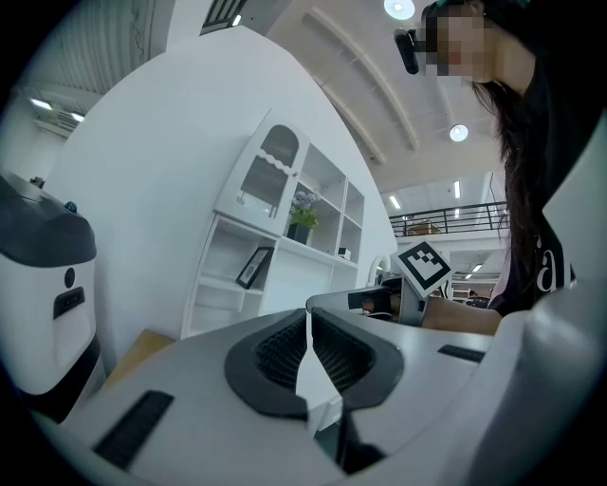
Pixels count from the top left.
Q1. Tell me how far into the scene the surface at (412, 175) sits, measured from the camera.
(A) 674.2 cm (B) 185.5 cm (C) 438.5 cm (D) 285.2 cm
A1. C

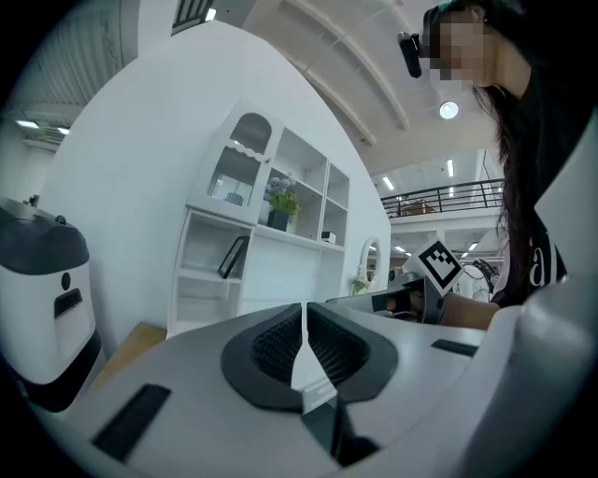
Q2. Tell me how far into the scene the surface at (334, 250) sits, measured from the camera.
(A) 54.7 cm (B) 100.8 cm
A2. B

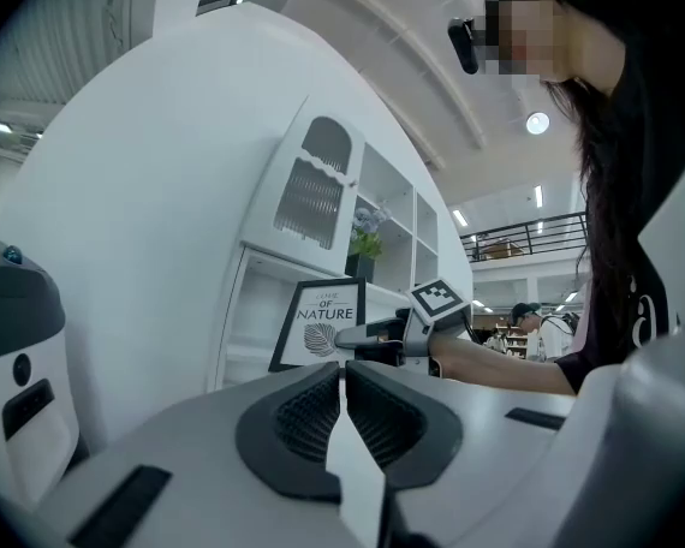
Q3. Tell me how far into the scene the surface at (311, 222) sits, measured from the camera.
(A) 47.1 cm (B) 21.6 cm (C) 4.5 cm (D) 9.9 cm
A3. A

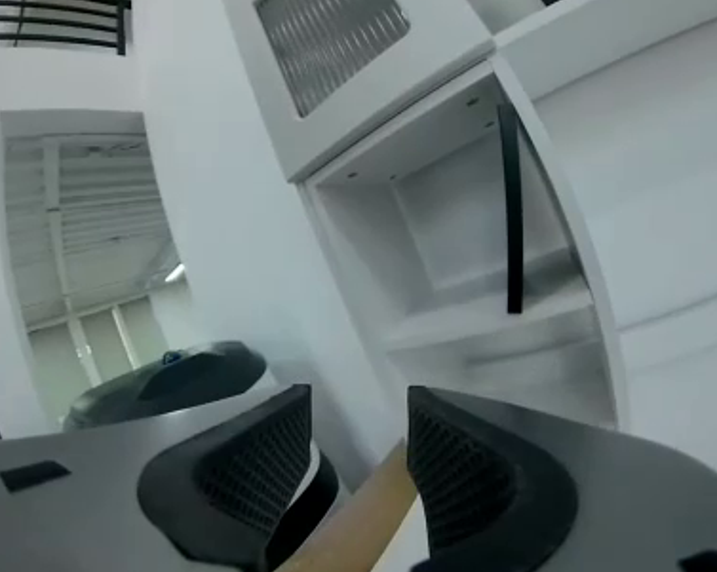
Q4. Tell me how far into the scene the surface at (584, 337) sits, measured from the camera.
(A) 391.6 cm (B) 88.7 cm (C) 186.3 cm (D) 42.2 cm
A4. D

